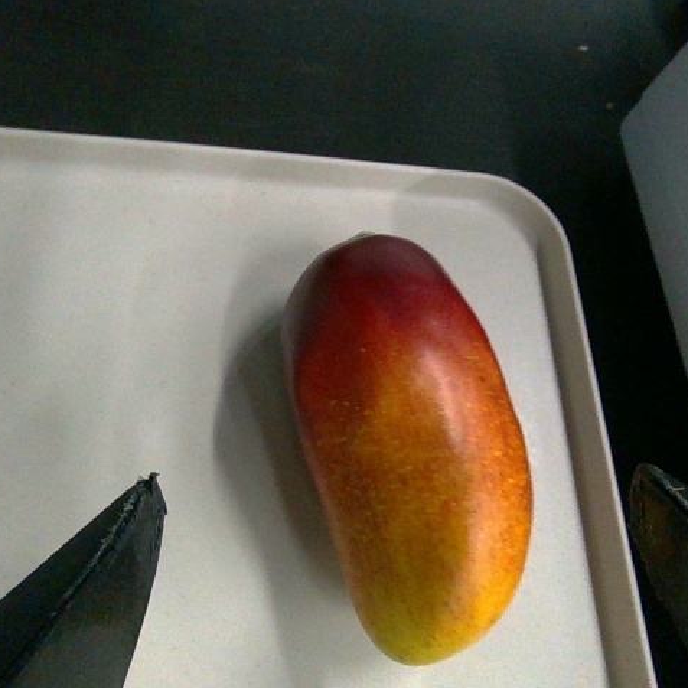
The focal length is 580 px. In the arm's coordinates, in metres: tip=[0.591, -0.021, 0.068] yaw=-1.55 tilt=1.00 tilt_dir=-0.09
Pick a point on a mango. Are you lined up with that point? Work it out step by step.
Mango: pixel (410, 443)
Where the gripper would land, going straight down: (353, 528)
Gap right in the image: about 0.011 m
Gap up in the image: about 0.017 m
Image right, in the arm's axes = (cos(yaw), sin(yaw)) = (cos(-1.55), sin(-1.55)) = (0.021, -1.000)
Image up, in the arm's axes = (-sin(yaw), cos(yaw)) = (1.000, 0.021)
Move = gap right * image right + gap up * image up = 0.011 * (0.021, -1.000) + 0.017 * (1.000, 0.021) = (0.017, -0.011) m
New position = tip + move = (0.591, -0.021) + (0.017, -0.011) = (0.608, -0.032) m
Length of the move = sqrt(0.017^2 + (-0.011)^2) = 0.02025 m
Lined up (within 0.02 m)? 0.02025 >= 0.02, so no
